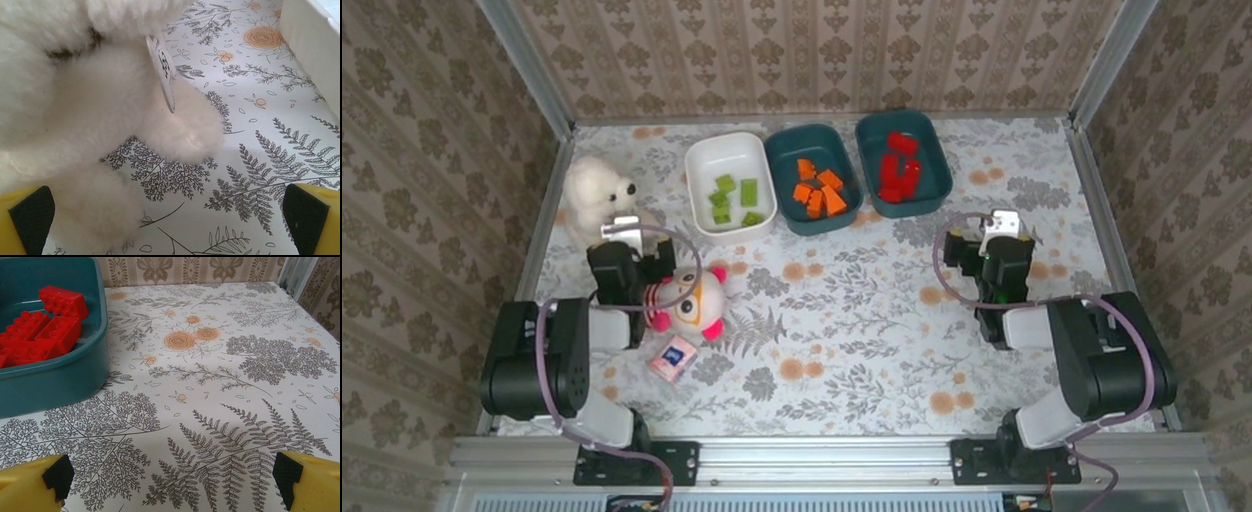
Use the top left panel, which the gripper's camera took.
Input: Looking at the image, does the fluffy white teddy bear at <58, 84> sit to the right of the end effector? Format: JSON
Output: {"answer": false}
